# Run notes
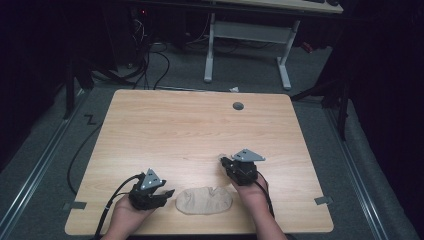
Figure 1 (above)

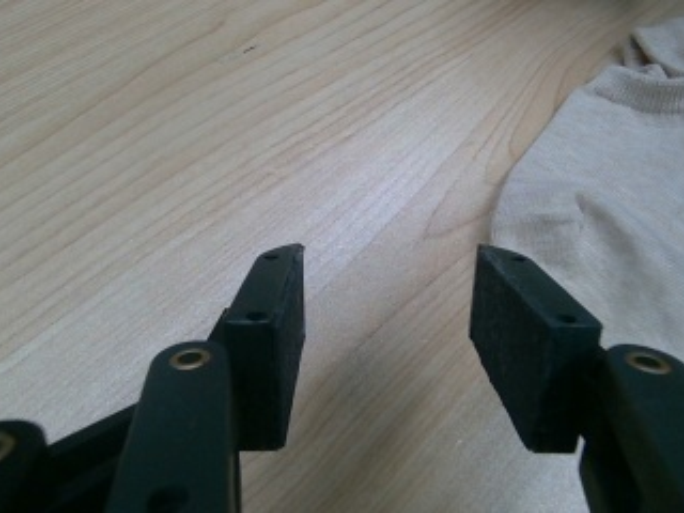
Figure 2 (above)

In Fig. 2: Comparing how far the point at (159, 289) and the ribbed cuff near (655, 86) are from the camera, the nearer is the point at (159, 289).
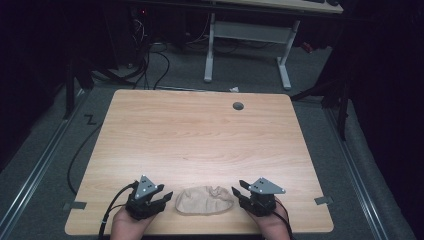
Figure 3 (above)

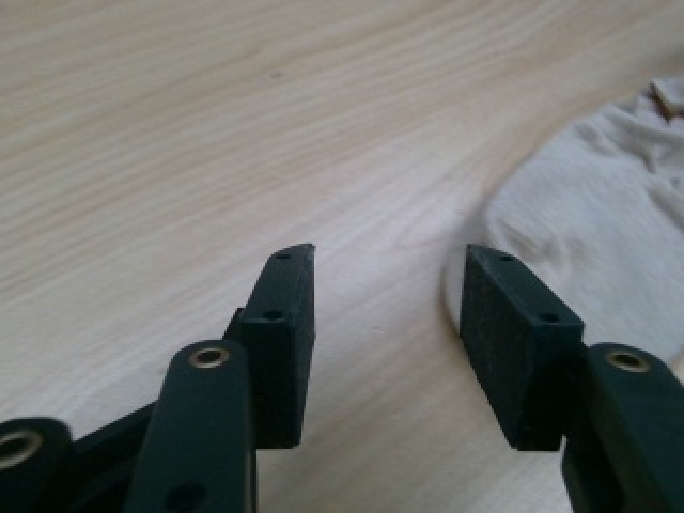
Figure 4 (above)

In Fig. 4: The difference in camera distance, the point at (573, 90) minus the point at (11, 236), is 6.7 centimeters.
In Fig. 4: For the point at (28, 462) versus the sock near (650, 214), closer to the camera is the point at (28, 462).
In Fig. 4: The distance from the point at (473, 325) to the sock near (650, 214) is 12.7 centimeters.
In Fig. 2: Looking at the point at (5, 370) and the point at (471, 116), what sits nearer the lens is the point at (5, 370).
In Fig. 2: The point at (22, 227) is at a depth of 14.6 centimeters.
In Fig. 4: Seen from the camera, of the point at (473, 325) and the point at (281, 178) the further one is the point at (281, 178).
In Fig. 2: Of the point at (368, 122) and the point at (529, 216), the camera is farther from the point at (368, 122).
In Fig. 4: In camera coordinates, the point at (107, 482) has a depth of 6.0 centimeters.
